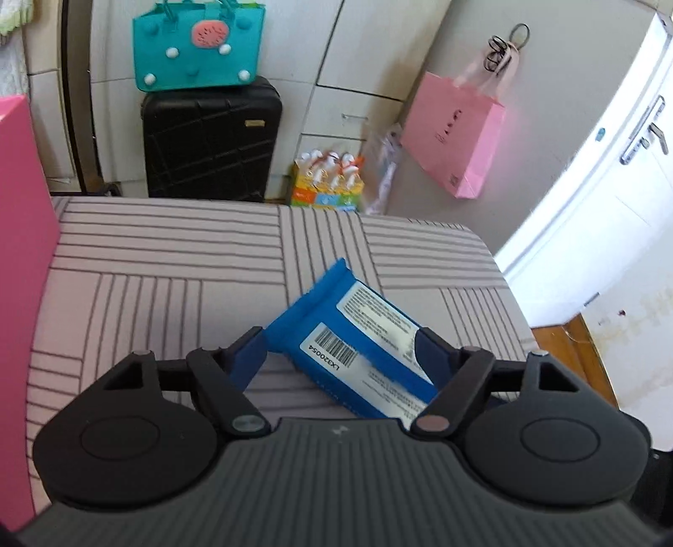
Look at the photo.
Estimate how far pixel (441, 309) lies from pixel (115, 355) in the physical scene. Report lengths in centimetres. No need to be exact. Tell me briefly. Measured point to point, pixel (115, 355) and pixel (441, 309) are 23 cm apart.
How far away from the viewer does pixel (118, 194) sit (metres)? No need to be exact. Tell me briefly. From where the picture was taken, pixel (118, 194) is about 0.90 m away.
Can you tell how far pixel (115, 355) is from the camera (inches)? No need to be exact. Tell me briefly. Seen from the camera, pixel (115, 355) lies at a depth of 5 in.
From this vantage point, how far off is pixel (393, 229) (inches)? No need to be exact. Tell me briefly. The range from the camera to pixel (393, 229) is 11 in.
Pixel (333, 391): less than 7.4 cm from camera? Nope
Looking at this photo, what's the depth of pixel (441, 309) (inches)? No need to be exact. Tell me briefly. Pixel (441, 309) is at a depth of 9 in.
